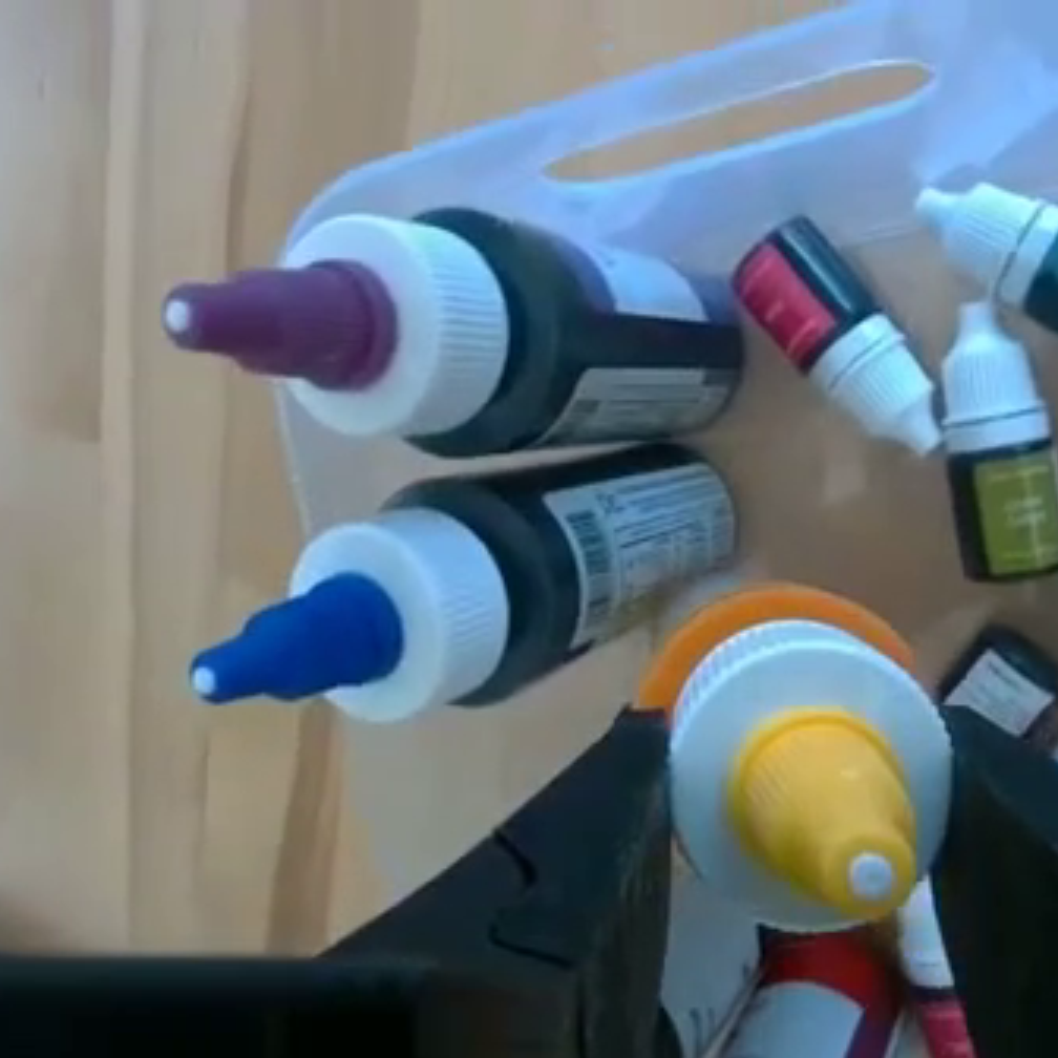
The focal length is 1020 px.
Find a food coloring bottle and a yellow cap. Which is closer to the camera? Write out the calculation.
Food coloring bottle: pixel (480, 335), depth ≈ 13.0 cm
Yellow cap: pixel (823, 813), depth ≈ 8.2 cm
Comparison: 8.2 < 13.0
Closer to the camera: yellow cap
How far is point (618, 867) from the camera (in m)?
0.07
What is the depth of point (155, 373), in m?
0.27
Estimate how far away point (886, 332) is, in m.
0.18
